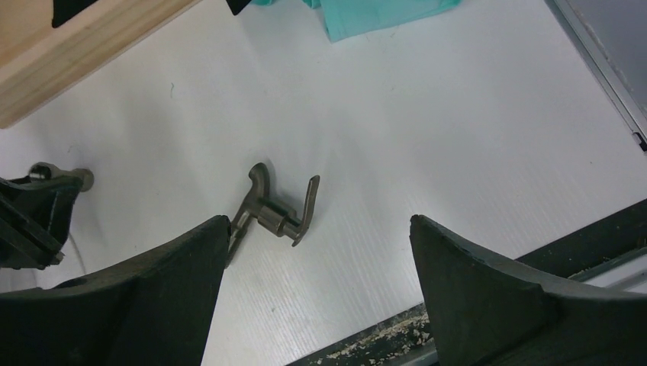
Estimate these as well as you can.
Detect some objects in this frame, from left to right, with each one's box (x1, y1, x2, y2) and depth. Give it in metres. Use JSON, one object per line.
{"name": "wooden box", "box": [0, 0, 198, 128], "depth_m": 0.322}
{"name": "gray metal door handle", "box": [227, 162, 320, 266], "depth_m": 0.297}

